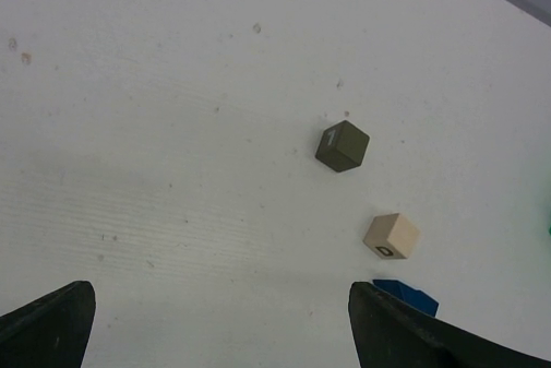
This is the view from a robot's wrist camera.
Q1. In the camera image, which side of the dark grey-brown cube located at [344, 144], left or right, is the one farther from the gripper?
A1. right

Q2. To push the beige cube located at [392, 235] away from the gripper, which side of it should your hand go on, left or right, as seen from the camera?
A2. left

